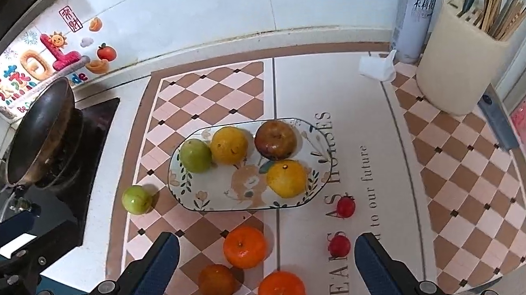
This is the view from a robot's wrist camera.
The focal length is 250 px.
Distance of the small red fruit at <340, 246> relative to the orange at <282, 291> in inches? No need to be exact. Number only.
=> 4
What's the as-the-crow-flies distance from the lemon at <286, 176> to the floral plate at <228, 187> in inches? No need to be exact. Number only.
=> 5
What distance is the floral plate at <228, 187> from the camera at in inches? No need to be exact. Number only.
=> 16
